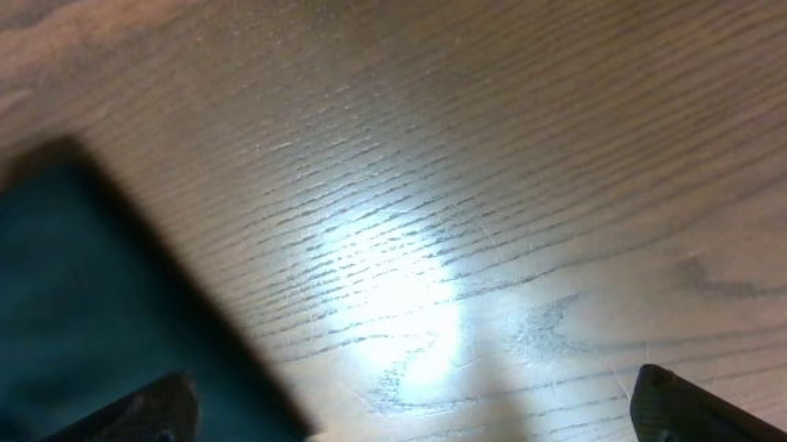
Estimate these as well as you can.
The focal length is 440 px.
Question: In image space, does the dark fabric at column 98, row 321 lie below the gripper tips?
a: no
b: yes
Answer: a

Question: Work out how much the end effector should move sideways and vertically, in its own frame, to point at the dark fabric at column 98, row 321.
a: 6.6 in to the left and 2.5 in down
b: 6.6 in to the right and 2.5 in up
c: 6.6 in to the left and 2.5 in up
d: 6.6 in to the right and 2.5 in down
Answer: a

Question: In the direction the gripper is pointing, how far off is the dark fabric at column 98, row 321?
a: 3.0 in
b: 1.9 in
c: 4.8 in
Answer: c

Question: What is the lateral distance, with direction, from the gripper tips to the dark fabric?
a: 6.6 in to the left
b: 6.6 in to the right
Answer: a

